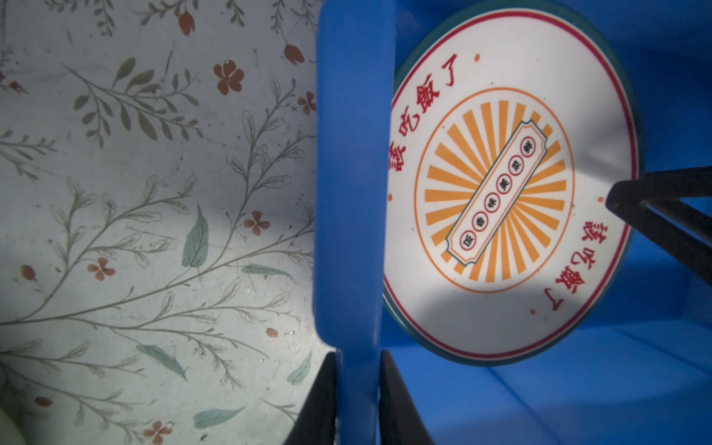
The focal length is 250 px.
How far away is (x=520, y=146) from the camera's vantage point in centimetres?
16.2

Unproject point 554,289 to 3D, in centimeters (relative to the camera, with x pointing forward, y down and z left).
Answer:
(17.7, 4.4, -14.0)

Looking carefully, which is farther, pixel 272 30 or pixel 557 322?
pixel 557 322

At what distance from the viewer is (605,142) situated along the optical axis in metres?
0.165

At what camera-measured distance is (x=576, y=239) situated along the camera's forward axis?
178 millimetres

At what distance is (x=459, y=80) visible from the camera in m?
0.139

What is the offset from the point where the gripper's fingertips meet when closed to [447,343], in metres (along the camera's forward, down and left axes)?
(0.055, 0.017, -0.055)

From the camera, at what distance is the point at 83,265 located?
0.140 metres

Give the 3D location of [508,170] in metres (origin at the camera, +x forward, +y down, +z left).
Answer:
(0.162, -0.032, -0.099)

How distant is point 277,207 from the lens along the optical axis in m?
0.157

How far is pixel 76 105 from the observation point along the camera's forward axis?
5.12 inches

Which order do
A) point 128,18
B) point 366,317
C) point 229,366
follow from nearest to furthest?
point 366,317 < point 128,18 < point 229,366

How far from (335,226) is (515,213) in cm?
15.2

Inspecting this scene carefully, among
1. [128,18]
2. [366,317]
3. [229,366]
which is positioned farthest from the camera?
[229,366]

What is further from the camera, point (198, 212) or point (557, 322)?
point (557, 322)

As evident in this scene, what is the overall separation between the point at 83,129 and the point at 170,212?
0.183 feet

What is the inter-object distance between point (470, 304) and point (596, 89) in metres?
0.148

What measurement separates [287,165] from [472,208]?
12.0 cm

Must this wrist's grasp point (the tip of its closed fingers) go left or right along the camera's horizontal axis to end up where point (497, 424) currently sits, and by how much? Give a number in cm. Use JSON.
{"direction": "right", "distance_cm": 7.2}

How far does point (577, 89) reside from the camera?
0.509ft

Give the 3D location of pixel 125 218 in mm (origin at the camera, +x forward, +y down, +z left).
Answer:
(141, -2, 131)

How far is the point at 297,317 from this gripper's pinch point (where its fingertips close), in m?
0.085

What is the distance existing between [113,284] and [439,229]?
0.638 feet

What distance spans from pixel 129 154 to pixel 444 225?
0.605 feet

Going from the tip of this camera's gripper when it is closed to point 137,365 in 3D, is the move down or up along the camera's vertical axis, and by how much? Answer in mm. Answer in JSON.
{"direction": "down", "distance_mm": 31}

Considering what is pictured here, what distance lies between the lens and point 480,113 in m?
0.151
